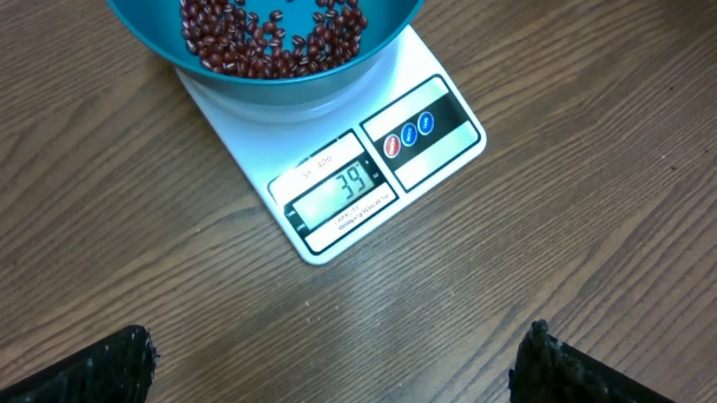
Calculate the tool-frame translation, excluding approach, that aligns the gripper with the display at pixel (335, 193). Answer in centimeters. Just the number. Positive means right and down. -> [-0.3, 2.5]
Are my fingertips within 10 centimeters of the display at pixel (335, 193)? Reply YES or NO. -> NO
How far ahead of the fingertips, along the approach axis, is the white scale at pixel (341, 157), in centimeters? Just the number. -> 16.7
